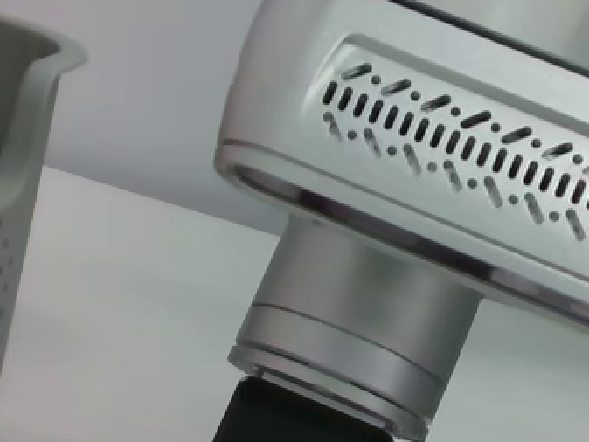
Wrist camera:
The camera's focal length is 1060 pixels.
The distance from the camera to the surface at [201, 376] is 625 millimeters.
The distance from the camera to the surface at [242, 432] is 277 millimeters.
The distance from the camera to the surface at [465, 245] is 243 millimeters.
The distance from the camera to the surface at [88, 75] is 933 millimeters.
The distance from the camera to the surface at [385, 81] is 249 millimeters.
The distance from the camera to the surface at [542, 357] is 790 millimeters.
